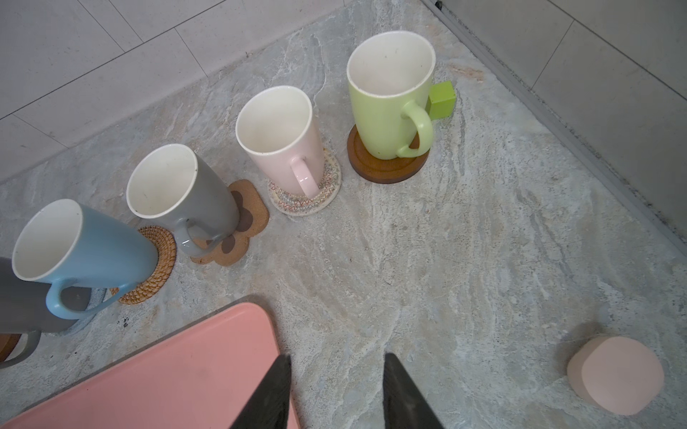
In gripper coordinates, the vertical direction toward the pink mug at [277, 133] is up.
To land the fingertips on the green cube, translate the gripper 13.7 centimetres right, 9.4 centimetres up and 28.5 centimetres forward.
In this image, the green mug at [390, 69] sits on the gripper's right.
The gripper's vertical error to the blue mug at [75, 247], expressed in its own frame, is 3.5 centimetres down.
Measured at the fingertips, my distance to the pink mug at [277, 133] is 25.4 centimetres.
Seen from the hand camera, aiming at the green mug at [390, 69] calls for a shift up.
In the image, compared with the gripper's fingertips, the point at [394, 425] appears lower.
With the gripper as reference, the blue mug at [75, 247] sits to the left.
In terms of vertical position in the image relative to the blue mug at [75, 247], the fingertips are further down.
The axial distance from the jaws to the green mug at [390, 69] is 25.1 centimetres.
